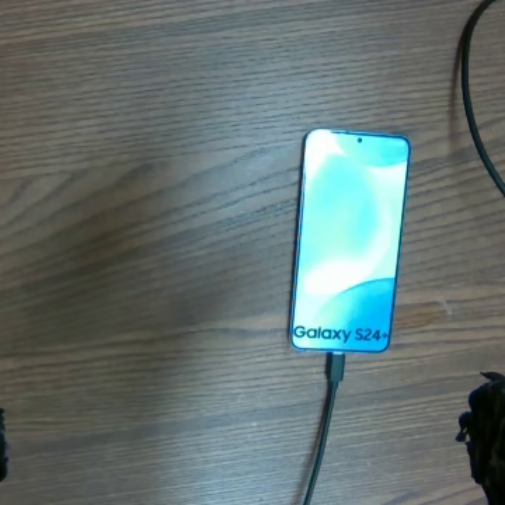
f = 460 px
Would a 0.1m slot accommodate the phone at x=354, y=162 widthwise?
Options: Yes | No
Yes
